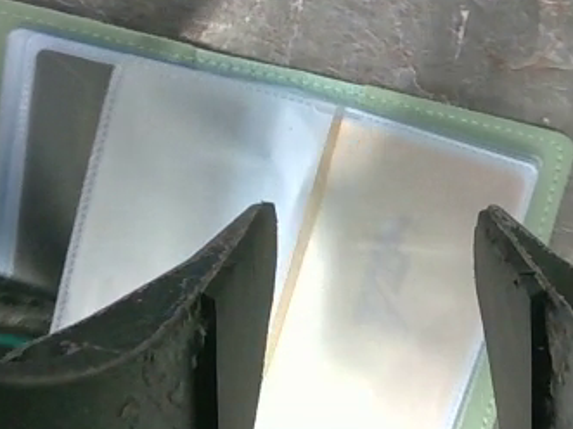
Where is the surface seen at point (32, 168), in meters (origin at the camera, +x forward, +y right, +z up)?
(0.196, -0.069, 0.013)

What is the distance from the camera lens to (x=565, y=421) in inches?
3.02

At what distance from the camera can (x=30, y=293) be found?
177 mm

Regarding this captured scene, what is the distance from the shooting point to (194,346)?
8.7cm

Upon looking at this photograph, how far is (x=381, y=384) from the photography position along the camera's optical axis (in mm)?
192

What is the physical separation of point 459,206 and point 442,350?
0.04 metres

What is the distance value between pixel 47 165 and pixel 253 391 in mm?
102

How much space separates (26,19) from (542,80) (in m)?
0.14

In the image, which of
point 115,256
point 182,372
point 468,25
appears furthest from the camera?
point 115,256

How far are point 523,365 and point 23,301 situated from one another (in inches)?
4.77

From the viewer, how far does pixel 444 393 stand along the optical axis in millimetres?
191

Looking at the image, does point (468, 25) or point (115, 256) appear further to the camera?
point (115, 256)

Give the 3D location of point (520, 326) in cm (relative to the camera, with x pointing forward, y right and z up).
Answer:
(9.9, 3.5, -1.7)

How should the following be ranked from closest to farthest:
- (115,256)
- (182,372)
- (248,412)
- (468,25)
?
(182,372), (248,412), (468,25), (115,256)

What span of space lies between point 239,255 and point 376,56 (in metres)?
0.08

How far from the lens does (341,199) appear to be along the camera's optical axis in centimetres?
18.2

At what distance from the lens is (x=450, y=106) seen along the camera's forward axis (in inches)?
6.84

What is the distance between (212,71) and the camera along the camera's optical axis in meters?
0.18

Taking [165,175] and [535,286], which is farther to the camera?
[165,175]

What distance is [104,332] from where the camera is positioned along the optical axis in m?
0.09

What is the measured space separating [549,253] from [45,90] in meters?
0.14

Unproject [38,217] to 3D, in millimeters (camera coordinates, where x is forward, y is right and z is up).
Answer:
(200, -68, 0)

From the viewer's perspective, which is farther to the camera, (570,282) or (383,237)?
(383,237)
